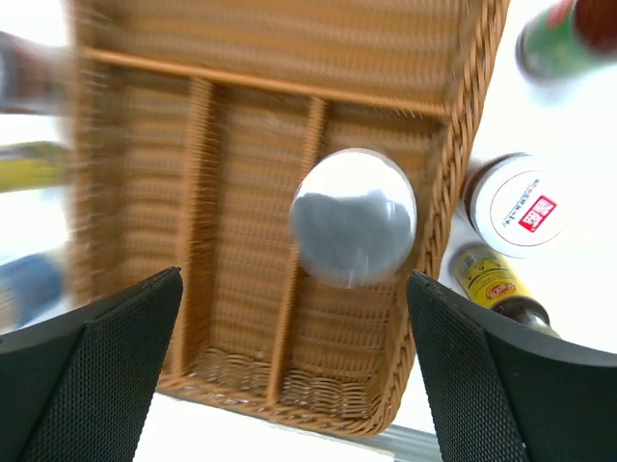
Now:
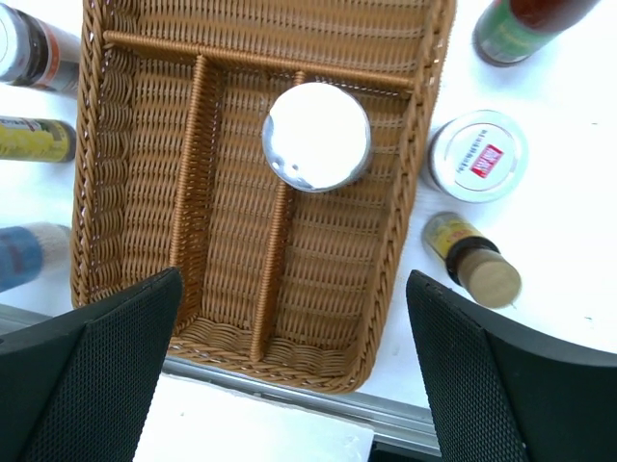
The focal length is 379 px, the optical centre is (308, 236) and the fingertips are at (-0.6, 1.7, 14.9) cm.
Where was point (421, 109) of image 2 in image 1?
[459, 141]
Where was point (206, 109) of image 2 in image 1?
[209, 134]
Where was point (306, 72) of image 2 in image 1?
[322, 99]
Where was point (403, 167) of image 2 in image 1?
[436, 207]
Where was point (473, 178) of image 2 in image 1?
[521, 232]
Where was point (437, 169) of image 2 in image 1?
[477, 218]
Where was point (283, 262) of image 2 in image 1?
[301, 294]
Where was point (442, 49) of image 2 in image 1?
[486, 72]
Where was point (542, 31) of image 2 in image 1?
[606, 52]
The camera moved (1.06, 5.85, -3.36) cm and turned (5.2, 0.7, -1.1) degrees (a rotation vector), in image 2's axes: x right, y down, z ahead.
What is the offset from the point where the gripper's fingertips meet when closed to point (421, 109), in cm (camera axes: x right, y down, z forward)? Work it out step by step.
Same point in image 1: (459, 141)
Lens distortion: small
With the camera's turn undone = (459, 141) rotated by (-5.2, -0.7, 1.1) degrees = (452, 180)
Shift in y = 180 - 109 = 71 px
Pixels from centre = 180 - 236 = -56 px
Depth = (focal length * move down - pixels from centre * move ahead) / shift = (379 * 5.85 - (-56) * (-3.36)) / 71 = (2217.15 - 188.16) / 71 = 2028.99 / 71 = 28.6 cm
Right of the camera = (x - centre x) * depth / focal length = (421 - 308) * 28.6 / 379 = 8.5 cm
Down from the camera = (y - centre y) * depth / focal length = (109 - 236) * 28.6 / 379 = -9.6 cm
From the fingertips = (right, down, depth) - fingertips = (8.5, -9.6, 28.6) - (-0.6, 1.7, 14.9) = (9.1, -11.3, 13.7) cm
Would the fingertips close on that exact spot? no
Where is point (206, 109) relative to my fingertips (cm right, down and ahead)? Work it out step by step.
Same point in image 1: (209, 134)
Lens distortion: small
With the camera's turn undone = (209, 134) rotated by (-5.2, -0.7, 1.1) degrees = (208, 168)
Shift in y = 168 - 109 = 59 px
Pixels from centre = 168 - 236 = -68 px
Depth = (focal length * move down - pixels from centre * move ahead) / shift = (379 * 5.85 - (-68) * (-3.36)) / 59 = (2217.15 - 228.48) / 59 = 1988.67 / 59 = 33.7 cm
Right of the camera = (x - centre x) * depth / focal length = (206 - 308) * 33.7 / 379 = -9.1 cm
Down from the camera = (y - centre y) * depth / focal length = (109 - 236) * 33.7 / 379 = -11.3 cm
From the fingertips = (right, down, depth) - fingertips = (-9.1, -11.3, 33.7) - (-0.6, 1.7, 14.9) = (-8.5, -13.0, 18.8) cm
Would the fingertips close on that exact spot? no
